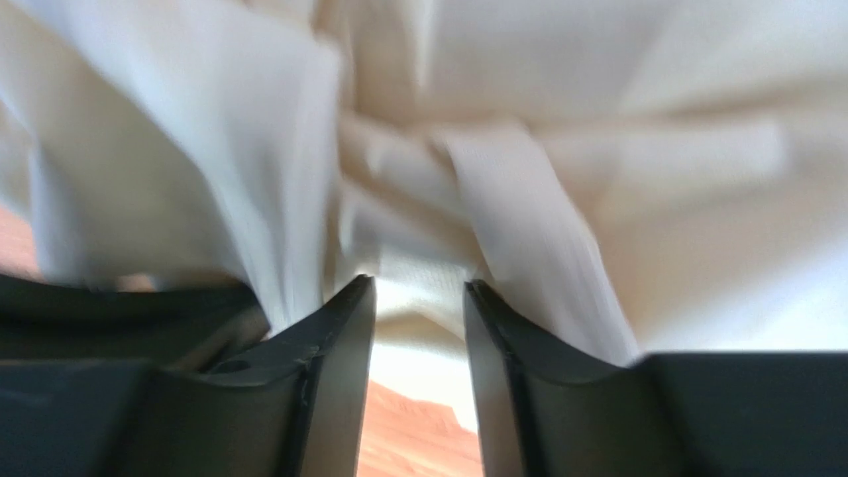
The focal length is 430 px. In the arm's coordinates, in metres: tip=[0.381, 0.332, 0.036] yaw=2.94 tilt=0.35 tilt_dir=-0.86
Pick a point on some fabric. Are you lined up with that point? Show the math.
Fabric: pixel (575, 150)
Spot straight below the gripper: (416, 286)
Offset right in the picture ≈ 0.042 m
Offset up in the picture ≈ 0.054 m
Picture right, in the arm's axes = (cos(yaw), sin(yaw)) = (cos(2.94), sin(2.94)) = (-0.980, 0.200)
Picture up, in the arm's axes = (-sin(yaw), cos(yaw)) = (-0.200, -0.980)
Move = offset right * picture right + offset up * picture up = 0.042 * (-0.980, 0.200) + 0.054 * (-0.200, -0.980) = (-0.052, -0.045) m
New position = tip + move = (0.381, 0.332) + (-0.052, -0.045) = (0.329, 0.287) m
Length of the move = sqrt((-0.052)^2 + (-0.045)^2) = 0.069 m
Lined up (within 0.02 m)? 0.069 >= 0.02, so no
